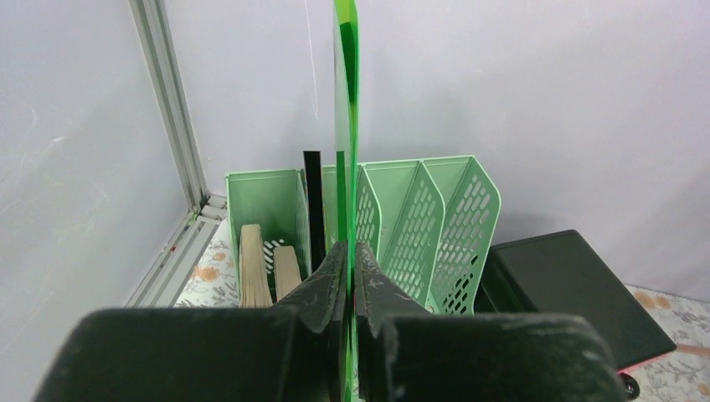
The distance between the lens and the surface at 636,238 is 64.1 centimeters.
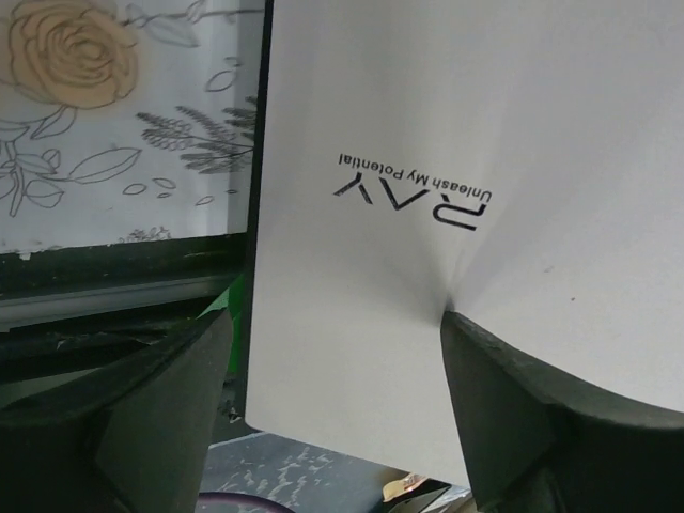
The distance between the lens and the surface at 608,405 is 7.3 centimeters.
